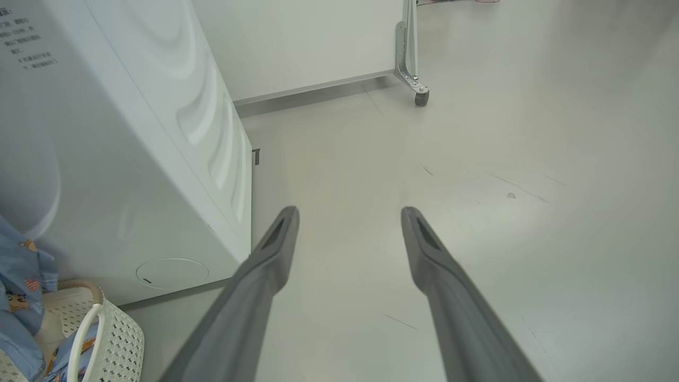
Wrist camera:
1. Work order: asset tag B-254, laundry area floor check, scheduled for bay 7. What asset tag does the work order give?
The work order gives asset tag B-254.
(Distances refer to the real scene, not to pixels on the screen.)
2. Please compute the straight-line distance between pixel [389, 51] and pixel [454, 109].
33.4 cm
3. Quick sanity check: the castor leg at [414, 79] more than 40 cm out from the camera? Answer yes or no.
Yes
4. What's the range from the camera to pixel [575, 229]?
51.7 cm
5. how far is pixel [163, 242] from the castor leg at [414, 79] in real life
97.2 cm
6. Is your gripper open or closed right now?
It's open.
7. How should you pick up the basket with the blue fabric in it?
Grip its handle and lift gently, keeping it level.
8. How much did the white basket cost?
Can't tell from the photo.
